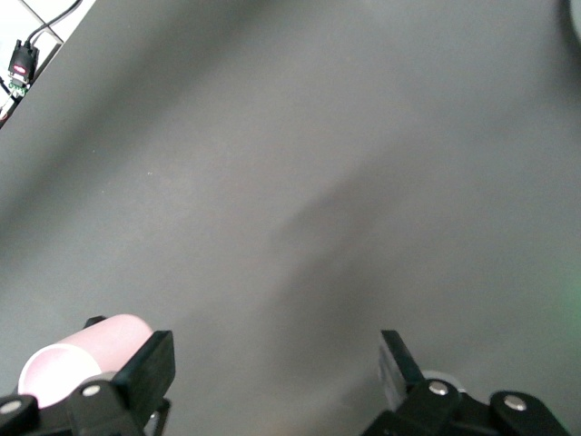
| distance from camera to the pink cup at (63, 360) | 0.247 meters |
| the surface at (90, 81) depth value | 0.589 meters |
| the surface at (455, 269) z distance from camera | 0.618 meters |
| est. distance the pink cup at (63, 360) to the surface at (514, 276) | 0.661 meters |
